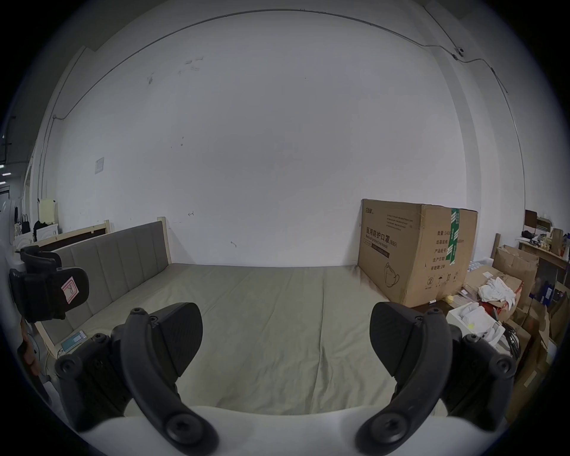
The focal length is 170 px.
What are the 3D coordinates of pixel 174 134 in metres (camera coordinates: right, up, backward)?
(-0.876, 0.743, -1.020)

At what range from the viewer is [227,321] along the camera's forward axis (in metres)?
0.603

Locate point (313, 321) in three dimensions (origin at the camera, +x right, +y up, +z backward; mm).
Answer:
(116, -379, -612)

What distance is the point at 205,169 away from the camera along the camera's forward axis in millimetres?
1081

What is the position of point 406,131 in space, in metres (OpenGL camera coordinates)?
(1.008, 0.799, -1.008)

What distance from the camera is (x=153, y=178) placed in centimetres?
108.0

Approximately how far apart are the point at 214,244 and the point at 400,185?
150.3 cm

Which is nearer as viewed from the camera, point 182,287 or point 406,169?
point 182,287

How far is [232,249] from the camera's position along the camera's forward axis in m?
1.183

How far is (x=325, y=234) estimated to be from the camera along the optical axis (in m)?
1.168

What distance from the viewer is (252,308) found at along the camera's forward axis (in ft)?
2.303

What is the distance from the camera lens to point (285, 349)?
1.543 feet

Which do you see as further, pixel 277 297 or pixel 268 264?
pixel 268 264

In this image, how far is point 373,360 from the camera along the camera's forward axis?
15.04 inches

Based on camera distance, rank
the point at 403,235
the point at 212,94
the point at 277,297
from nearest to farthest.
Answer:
the point at 403,235 → the point at 277,297 → the point at 212,94

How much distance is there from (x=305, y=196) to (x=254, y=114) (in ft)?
2.293

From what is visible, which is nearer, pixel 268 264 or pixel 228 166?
pixel 228 166

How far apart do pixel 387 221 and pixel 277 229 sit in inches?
27.69

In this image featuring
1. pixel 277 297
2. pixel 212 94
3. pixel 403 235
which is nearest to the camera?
pixel 403 235

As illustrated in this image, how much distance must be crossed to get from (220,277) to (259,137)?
969 mm

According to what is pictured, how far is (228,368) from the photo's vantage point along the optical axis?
37.6cm

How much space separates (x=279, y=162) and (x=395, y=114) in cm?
106.9

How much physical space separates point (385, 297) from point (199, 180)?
4.561 ft
